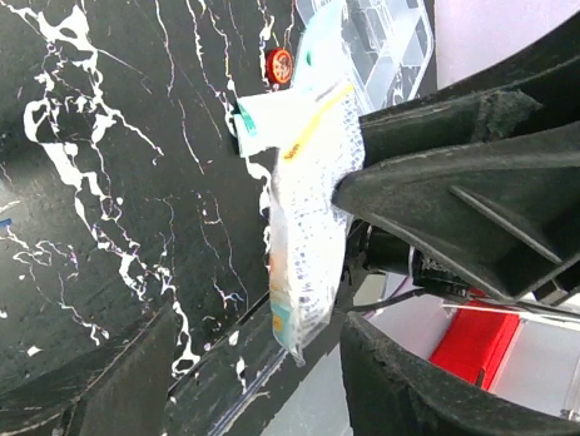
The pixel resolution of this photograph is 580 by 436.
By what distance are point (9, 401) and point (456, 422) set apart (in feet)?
0.22

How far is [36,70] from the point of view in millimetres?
244

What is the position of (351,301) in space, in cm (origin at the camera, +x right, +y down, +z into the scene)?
(6.9, 9.4, 55.5)

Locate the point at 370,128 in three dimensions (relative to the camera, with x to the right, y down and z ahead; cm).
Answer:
(2.7, -3.0, 17.1)

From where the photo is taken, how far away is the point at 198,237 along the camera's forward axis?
35.1 cm

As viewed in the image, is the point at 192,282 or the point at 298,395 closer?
the point at 192,282

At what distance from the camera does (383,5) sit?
1.626 feet

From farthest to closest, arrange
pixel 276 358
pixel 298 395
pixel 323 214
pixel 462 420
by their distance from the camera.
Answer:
pixel 298 395 > pixel 276 358 > pixel 323 214 > pixel 462 420

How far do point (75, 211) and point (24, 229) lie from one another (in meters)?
0.03

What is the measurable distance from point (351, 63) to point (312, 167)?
0.38 meters

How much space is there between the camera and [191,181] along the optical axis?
33.9 centimetres

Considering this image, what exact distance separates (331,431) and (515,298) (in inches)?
17.97

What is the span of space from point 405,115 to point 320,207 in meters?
0.05

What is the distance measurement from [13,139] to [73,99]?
0.131ft

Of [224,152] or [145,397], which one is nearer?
[145,397]

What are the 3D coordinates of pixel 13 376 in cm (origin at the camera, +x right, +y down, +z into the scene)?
(-14.9, 8.5, 25.0)

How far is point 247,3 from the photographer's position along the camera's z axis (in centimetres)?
36.2

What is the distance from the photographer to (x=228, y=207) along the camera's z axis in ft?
1.23

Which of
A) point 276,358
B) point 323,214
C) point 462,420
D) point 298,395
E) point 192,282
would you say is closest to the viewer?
point 462,420

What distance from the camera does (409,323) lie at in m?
0.72

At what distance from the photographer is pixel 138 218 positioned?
30.6 centimetres

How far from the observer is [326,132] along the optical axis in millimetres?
137

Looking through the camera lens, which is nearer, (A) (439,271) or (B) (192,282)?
(B) (192,282)
